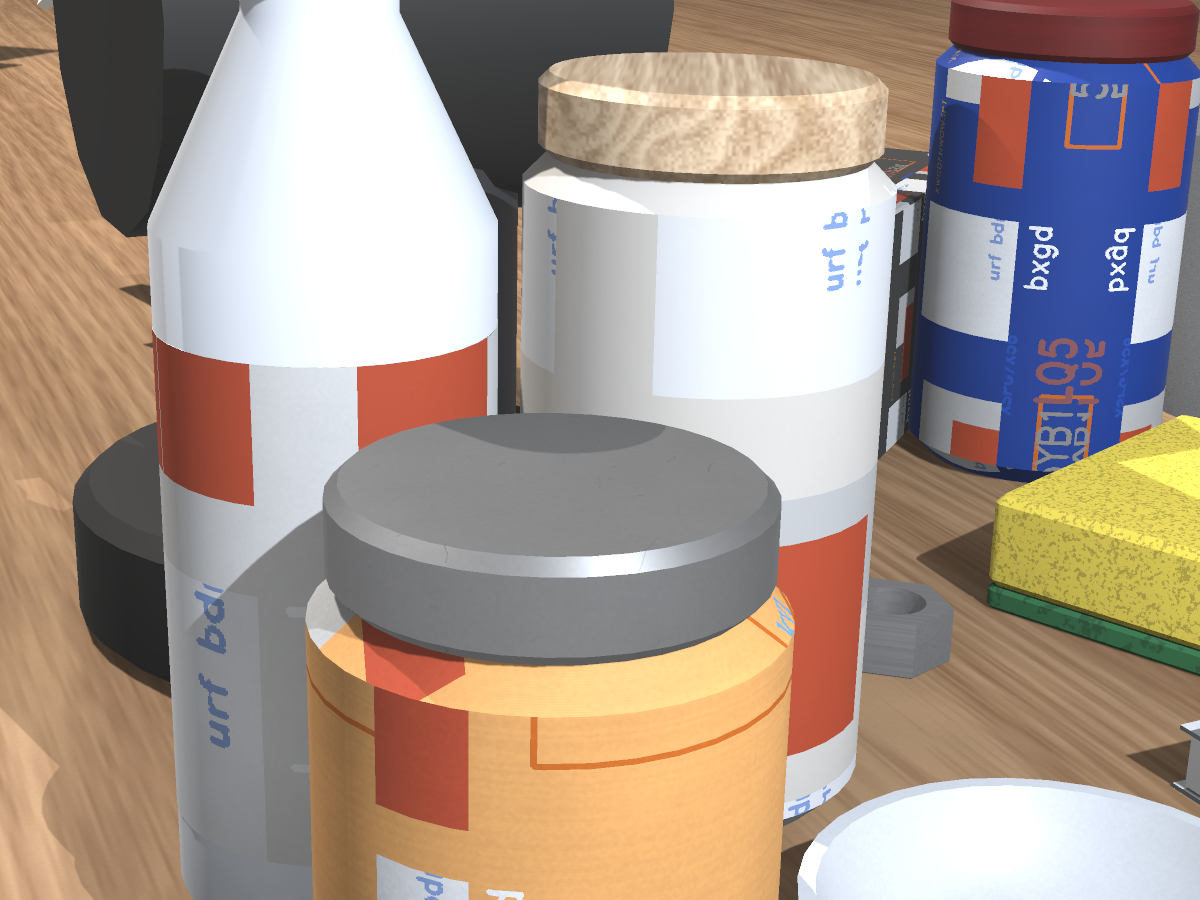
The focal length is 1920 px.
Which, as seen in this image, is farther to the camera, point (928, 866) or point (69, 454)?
point (69, 454)

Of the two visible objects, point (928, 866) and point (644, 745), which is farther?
point (928, 866)

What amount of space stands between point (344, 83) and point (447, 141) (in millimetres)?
21

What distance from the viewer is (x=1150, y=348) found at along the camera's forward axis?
56.8cm

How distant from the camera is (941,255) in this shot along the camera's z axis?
57.3 centimetres

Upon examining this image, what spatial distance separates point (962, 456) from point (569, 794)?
1.158ft

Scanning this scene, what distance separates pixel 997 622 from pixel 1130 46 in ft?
0.564

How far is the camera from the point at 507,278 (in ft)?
1.464

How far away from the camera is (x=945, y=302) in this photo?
57.4cm

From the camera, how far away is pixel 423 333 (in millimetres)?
309

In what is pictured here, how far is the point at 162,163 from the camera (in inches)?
15.27

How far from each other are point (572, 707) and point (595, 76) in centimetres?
14.2

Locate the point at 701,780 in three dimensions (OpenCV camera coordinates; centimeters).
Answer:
(1.3, 4.4, 25.5)

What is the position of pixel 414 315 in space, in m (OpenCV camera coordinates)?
(-0.030, -0.022, 0.307)

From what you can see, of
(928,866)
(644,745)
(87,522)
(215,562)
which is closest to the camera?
(644,745)

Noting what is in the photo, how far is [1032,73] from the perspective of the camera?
0.539 meters

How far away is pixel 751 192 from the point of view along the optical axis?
33.1cm

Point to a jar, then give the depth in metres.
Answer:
(548, 666), 0.247 metres
